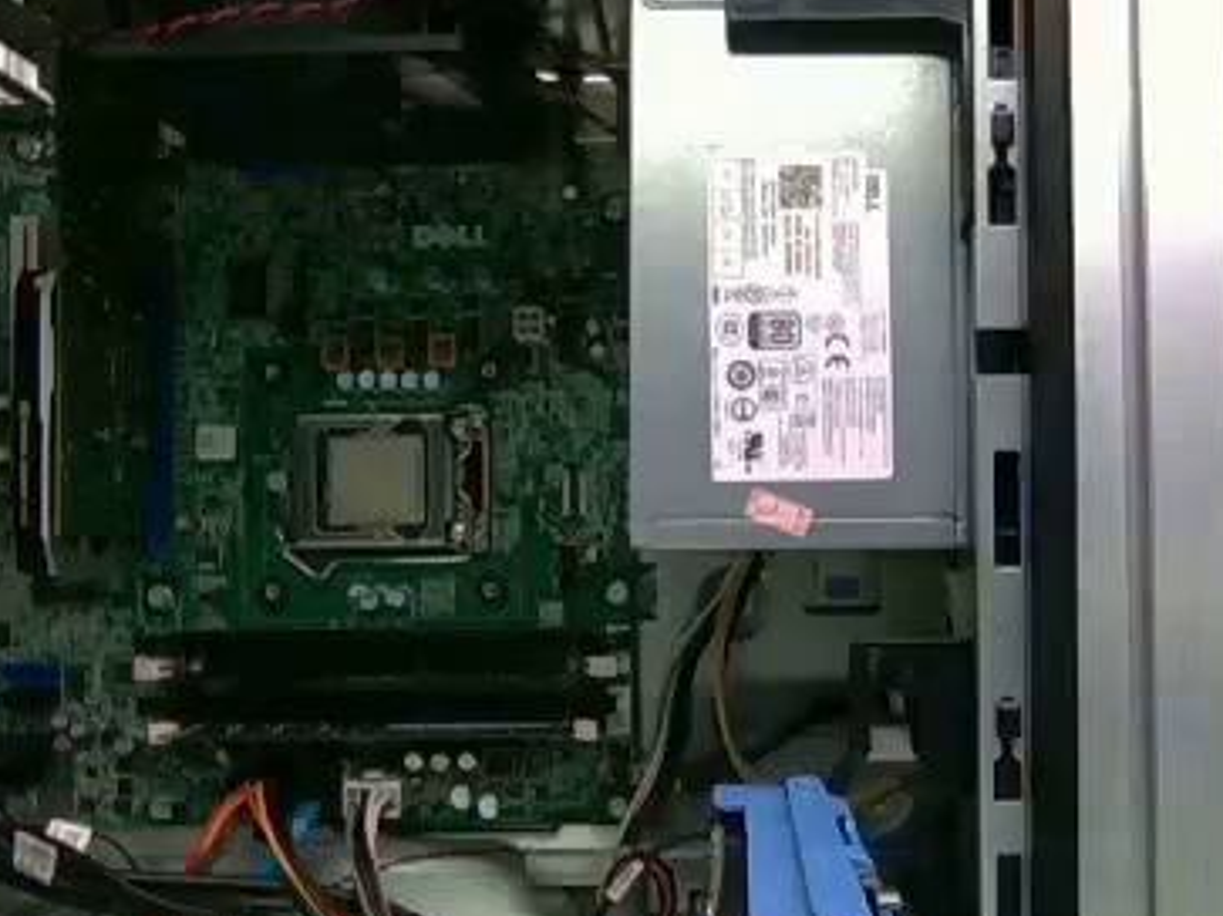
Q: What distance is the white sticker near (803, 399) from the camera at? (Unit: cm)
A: 31.6 cm.
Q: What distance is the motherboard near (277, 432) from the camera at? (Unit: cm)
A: 45.6 cm.
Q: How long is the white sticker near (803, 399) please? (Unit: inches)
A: 3.0 in.
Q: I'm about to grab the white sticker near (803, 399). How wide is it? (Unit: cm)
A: 4.1 cm.
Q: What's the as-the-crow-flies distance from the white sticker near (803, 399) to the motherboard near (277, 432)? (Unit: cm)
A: 22.1 cm.
